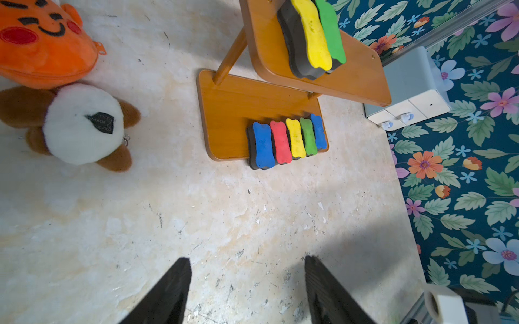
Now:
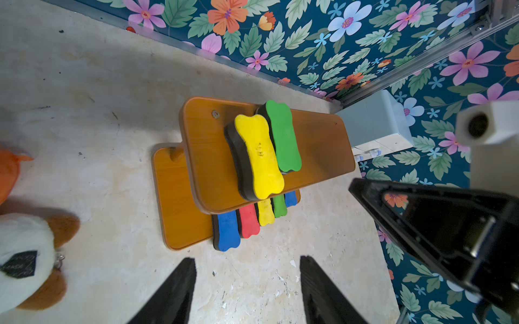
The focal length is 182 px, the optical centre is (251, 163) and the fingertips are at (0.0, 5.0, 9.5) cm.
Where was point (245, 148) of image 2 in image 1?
[300, 19]
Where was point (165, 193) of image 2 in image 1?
[208, 109]
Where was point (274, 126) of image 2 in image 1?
[322, 16]
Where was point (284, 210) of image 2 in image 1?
[314, 149]
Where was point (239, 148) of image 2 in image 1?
[292, 23]
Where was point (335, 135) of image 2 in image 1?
[372, 66]
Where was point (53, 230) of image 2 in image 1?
[123, 110]
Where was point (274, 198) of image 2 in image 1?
[305, 131]
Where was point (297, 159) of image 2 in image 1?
[342, 53]
